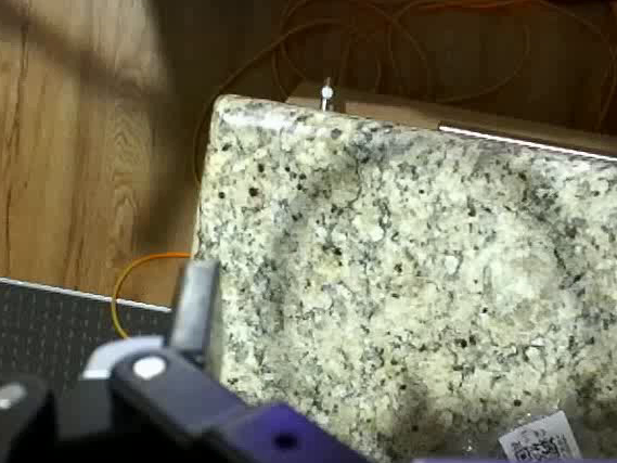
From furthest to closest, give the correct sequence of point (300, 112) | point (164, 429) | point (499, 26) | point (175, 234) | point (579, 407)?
point (175, 234), point (499, 26), point (579, 407), point (300, 112), point (164, 429)

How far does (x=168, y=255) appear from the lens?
57.07 inches

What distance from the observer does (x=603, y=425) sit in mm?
575

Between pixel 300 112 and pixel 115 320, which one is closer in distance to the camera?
pixel 300 112

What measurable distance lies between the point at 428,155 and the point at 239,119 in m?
0.129

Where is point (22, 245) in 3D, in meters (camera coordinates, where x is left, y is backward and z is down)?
(0.527, -1.454, 0.026)

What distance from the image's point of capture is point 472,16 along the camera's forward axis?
4.378 ft

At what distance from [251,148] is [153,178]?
912 mm

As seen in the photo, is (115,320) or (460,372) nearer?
(460,372)

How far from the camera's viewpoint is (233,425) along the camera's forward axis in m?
0.096

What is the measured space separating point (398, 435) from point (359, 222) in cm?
16.2

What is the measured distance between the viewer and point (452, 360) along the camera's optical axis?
1.860 ft

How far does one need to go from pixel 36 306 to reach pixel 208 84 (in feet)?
1.743

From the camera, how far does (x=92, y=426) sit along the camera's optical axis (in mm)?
111

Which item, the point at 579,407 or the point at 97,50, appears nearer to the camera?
the point at 579,407

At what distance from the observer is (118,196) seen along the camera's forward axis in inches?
56.06

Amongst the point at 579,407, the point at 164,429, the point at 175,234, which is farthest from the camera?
the point at 175,234

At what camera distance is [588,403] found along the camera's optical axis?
0.571 metres

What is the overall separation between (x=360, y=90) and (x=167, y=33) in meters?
0.345

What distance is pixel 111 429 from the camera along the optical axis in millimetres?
111

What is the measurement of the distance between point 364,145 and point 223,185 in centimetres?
10.0

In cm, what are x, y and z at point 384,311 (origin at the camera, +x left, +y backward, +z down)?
(-5.3, -56.0, 5.6)

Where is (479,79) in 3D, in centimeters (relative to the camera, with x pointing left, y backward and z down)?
(-29.2, -135.8, -26.0)
